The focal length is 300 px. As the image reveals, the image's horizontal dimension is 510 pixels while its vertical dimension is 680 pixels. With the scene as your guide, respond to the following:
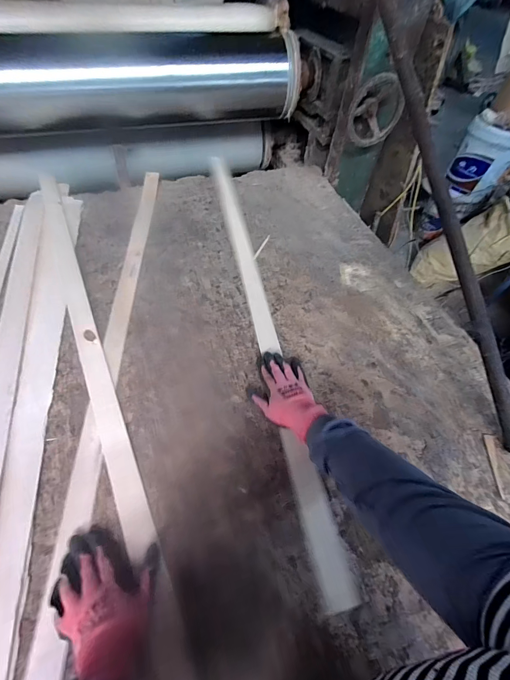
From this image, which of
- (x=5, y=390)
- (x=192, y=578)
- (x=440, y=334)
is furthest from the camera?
(x=440, y=334)

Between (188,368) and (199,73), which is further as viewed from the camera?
(199,73)

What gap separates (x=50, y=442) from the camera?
0.51 metres

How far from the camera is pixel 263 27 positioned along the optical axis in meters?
0.88

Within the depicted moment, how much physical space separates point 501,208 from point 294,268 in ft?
5.06

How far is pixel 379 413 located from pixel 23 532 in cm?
59.6

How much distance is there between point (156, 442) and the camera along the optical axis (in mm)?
518

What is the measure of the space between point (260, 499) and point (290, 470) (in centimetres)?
6.5

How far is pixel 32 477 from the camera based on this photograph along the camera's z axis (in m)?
0.47

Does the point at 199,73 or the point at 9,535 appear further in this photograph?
the point at 199,73

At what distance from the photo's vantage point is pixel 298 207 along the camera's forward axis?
0.94m

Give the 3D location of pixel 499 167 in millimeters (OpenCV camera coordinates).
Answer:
(1311, -923, 1614)

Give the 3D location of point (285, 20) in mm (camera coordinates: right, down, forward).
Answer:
(87, -916, 864)

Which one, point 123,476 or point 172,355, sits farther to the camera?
point 172,355

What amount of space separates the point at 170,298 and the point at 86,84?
773mm

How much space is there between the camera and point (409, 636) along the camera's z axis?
1.277 feet

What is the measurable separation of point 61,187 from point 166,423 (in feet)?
2.80

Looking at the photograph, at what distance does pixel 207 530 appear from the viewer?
1.456 ft

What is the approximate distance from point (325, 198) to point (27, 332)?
0.90m

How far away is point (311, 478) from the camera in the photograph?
490mm

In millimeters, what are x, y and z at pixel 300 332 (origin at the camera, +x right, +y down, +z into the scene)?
(101, -17, 661)

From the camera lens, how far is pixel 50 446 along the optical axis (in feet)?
1.66

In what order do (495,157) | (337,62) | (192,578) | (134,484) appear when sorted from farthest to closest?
(495,157) → (337,62) → (134,484) → (192,578)
